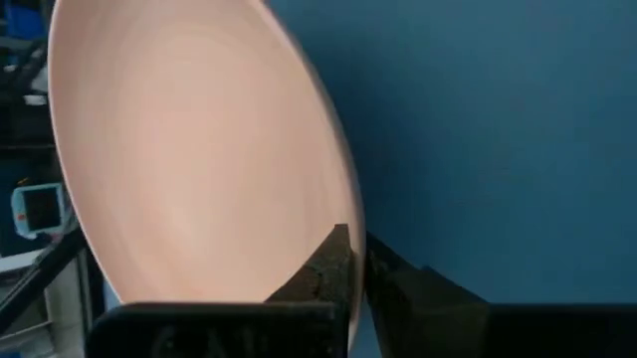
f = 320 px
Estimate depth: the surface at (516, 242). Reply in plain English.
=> It's 9.2cm away.
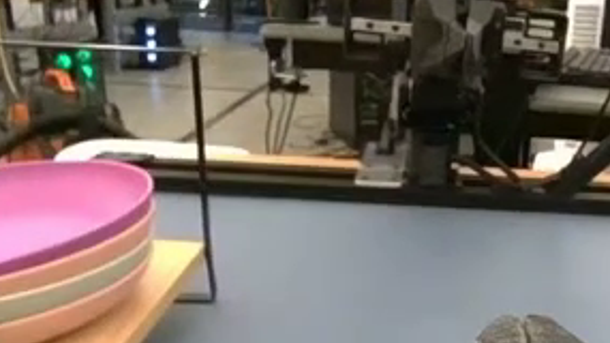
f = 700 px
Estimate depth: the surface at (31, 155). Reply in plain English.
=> It's 272.6cm away.
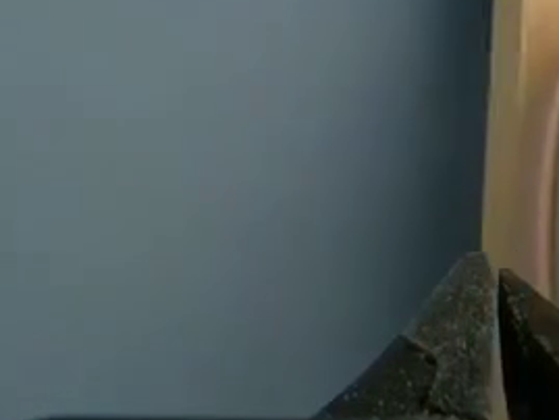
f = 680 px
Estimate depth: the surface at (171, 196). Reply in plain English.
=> It's 16.0cm away.
